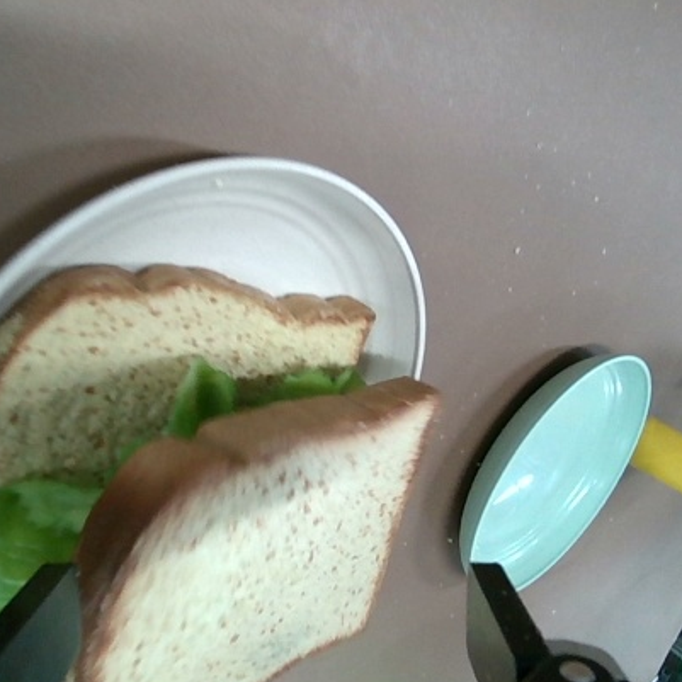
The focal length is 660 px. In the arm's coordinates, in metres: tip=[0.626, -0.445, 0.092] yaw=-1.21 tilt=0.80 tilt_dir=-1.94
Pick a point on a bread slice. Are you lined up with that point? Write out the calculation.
Bread slice: pixel (233, 550)
Spot straight below the gripper: (228, 520)
Offset right in the picture ≈ 0.000 m
Offset up in the picture ≈ -0.012 m
Picture right, in the arm's axes = (cos(yaw), sin(yaw)) = (cos(-1.21), sin(-1.21)) = (0.353, -0.936)
Picture up, in the arm's axes = (-sin(yaw), cos(yaw)) = (0.936, 0.353)
Move = offset right * picture right + offset up * picture up = 0.000 * (0.353, -0.936) + (-0.012) * (0.936, 0.353) = (-0.011, -0.004) m
New position = tip + move = (0.626, -0.445) + (-0.011, -0.004) = (0.615, -0.449) m
Length of the move = sqrt((-0.011)^2 + (-0.004)^2) = 0.012 m
Lined up (within 0.02 m)? 0.012 < 0.02, so yes
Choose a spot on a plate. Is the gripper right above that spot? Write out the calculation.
Plate: pixel (555, 463)
Spot straight below the gripper: (228, 520)
Offset right in the picture ≈ 0.299 m
Offset up in the picture ≈ -0.215 m (measured in the arm's xy plane; from this camera angle, the point appears above the landing spot)
Picture right, in the arm's axes = (cos(yaw), sin(yaw)) = (cos(-1.21), sin(-1.21)) = (0.353, -0.936)
Picture up, in the arm's axes = (-sin(yaw), cos(yaw)) = (0.936, 0.353)
Move = offset right * picture right + offset up * picture up = 0.299 * (0.353, -0.936) + (-0.215) * (0.936, 0.353) = (-0.096, -0.356) m
New position = tip + move = (0.626, -0.445) + (-0.096, -0.356) = (0.530, -0.801) m
Length of the move = sqrt((-0.096)^2 + (-0.356)^2) = 0.369 m
Lined up (within 0.02 m)? 0.369 >= 0.02, so no
